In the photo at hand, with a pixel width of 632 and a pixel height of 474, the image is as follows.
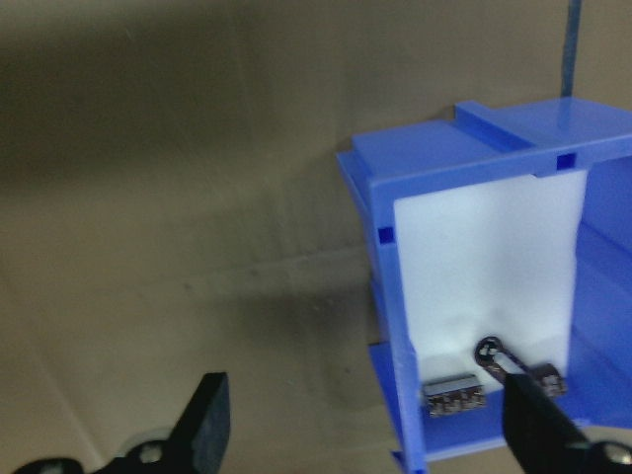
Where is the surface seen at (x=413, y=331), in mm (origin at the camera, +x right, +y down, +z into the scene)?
(87, 88, 427)

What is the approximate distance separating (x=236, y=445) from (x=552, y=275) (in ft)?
1.166

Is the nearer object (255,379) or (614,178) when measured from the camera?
(614,178)

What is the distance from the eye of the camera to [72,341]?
15.85 inches

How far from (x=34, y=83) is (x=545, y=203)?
0.398 meters

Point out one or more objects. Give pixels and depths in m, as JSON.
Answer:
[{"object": "box", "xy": [380, 256], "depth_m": 0.244}]

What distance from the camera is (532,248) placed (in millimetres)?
401

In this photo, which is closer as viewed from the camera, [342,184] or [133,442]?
[342,184]

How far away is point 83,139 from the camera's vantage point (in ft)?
1.083

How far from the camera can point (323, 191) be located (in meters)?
0.367

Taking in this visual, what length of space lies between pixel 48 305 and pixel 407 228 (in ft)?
1.012

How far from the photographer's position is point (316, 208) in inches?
14.67

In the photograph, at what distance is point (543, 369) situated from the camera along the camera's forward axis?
1.470ft

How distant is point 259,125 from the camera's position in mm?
339

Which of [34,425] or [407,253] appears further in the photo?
[34,425]

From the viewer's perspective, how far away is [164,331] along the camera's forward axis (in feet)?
1.338

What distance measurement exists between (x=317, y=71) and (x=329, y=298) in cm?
19.4

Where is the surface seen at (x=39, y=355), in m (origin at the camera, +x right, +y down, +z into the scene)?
(-0.250, 0.104, 0.405)
